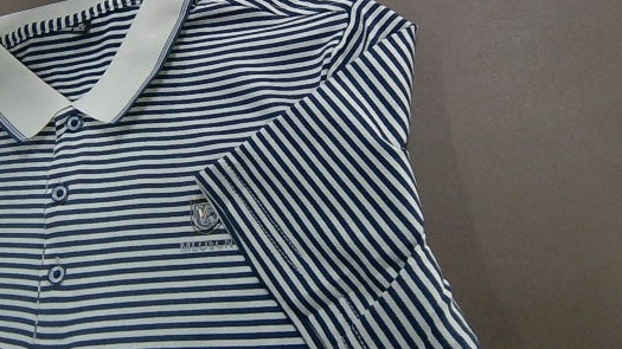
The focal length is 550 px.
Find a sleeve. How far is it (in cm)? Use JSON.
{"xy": [315, 199], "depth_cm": 29.9}
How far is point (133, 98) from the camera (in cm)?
35.8
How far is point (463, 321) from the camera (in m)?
0.248
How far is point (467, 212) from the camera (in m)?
0.282
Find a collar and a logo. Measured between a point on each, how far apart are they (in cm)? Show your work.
Collar: pixel (20, 99), depth ≈ 39.1 cm
Logo: pixel (204, 218), depth ≈ 32.0 cm
Offset in the image plane ≈ 15.5 cm
Depth offset = 39.1 − 32.0 = 7.1 cm
Total distance = √(offset in the image plane² + depth offset²) = √(15.5² + 7.1²) = 17.0 cm
